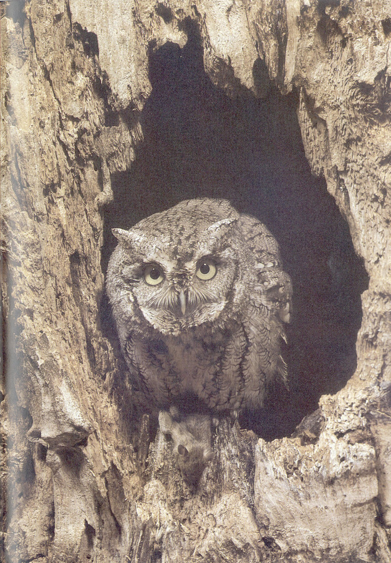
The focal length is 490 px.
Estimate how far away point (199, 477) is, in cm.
28.0
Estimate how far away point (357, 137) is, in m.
0.264
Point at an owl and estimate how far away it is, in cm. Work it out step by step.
Pixel: (201, 306)
Opposite edges: (179, 203), (223, 411)
Apparent size = √((223 - 179)² + (411 - 203)²) = 213 px
Real size ≈ 12.5 cm
Distance = focal length × real size / apparent size = 490 × 12.5 / 213 = 28.8 cm
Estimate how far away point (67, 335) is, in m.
0.285
